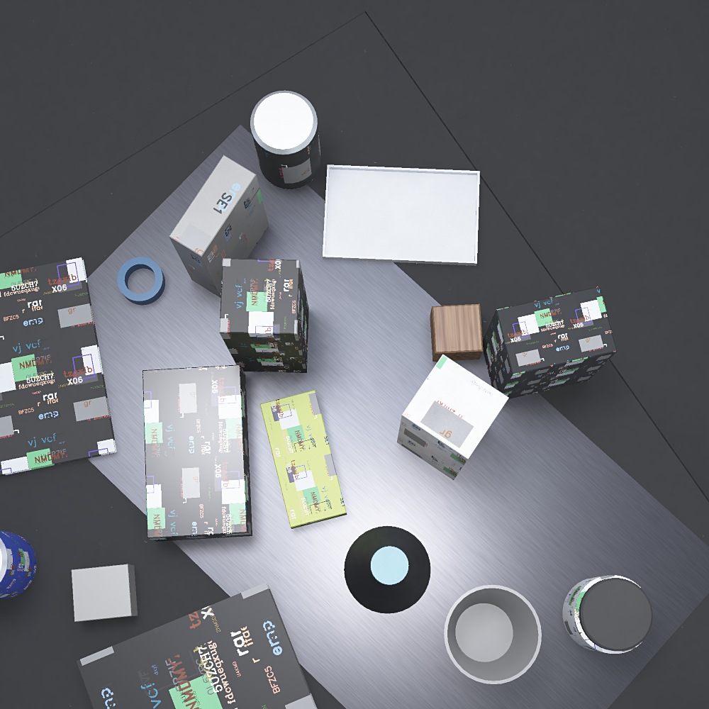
1. The box located at (548, 343) — depth? Roughly is fine.
Approximately 1.3 m
2. Estimate how far from the lens the block located at (104, 593) is. Roughly is fine.
Approximately 1.3 m
3. Range to the spot at pixel (341, 64)? Roughly is fine.
Approximately 1.5 m
4. Compute the depth of the jar located at (607, 614) in camera coordinates. Roughly is fine.
Approximately 1.3 m
5. Using depth, how far is the block located at (104, 593) from the box located at (548, 343)? Roughly is fine.
Approximately 0.5 m
6. How far off is the spot at pixel (469, 252) from whoever took this picture? Roughly is fine.
Approximately 1.4 m
